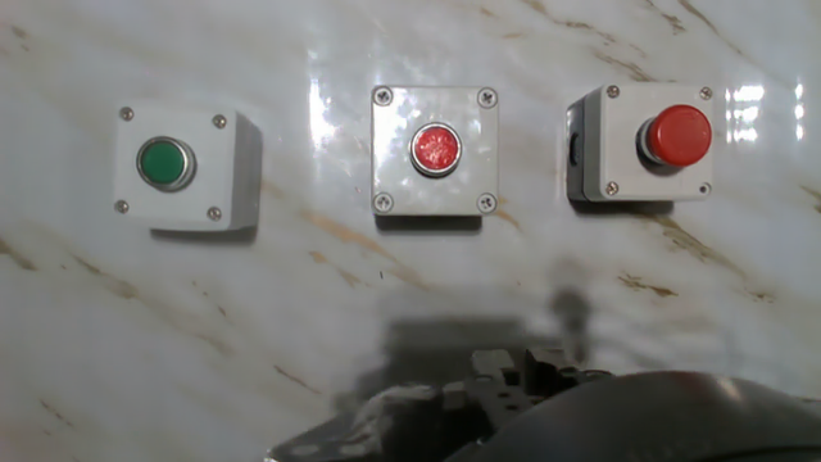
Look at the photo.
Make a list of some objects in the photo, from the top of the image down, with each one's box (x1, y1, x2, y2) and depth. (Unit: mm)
red emergency stop button: [641, 105, 712, 167], 328 mm
red emergency stop button: [410, 123, 462, 177], 320 mm

